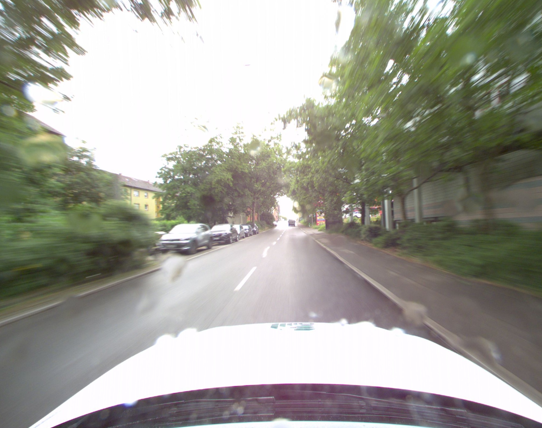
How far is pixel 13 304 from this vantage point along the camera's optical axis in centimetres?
518

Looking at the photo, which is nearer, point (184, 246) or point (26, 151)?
point (26, 151)

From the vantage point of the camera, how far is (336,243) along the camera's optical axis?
1702 centimetres

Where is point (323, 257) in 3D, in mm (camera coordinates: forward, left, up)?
(11732, -2402, -1902)

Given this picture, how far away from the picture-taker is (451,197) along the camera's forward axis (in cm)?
2077

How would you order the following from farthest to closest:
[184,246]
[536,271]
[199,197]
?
[199,197], [184,246], [536,271]

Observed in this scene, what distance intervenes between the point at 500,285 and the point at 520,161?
14.0 m

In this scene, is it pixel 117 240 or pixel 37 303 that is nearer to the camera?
pixel 37 303

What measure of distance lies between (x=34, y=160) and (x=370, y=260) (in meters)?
9.68

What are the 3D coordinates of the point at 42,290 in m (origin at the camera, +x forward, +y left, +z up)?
(5.85, 4.71, -1.58)

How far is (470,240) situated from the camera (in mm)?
7228

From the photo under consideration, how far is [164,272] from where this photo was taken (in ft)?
29.3

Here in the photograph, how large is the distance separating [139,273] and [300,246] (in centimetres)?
1046

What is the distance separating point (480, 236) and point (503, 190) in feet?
23.7

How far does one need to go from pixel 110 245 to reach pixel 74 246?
136cm

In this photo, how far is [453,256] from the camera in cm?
651

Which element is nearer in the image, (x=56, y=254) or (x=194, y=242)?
(x=56, y=254)

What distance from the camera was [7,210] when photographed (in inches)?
213

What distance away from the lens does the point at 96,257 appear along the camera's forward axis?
8.34 m

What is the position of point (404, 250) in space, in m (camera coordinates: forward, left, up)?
(10.53, -5.51, -1.48)

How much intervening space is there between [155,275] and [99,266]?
1.47 m

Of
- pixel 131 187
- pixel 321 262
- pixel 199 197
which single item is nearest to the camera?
pixel 321 262

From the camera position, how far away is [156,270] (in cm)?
920
